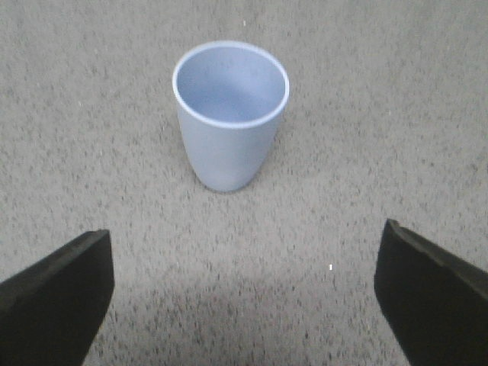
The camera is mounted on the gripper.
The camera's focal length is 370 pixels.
[request] narrower than 0.04 meters, the cup near (231,87)? Return JSON.
[reply] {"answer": false}
[request] How long is the cup near (231,87), measured along its longest visible side, in m? Return JSON.
[reply] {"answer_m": 0.114}
